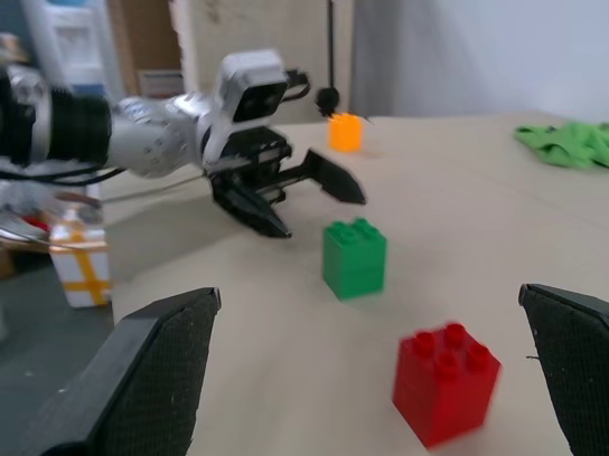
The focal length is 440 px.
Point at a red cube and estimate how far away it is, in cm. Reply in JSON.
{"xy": [446, 377], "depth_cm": 16.7}
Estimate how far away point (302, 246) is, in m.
0.337
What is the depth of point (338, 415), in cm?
19.8
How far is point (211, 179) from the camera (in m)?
0.351
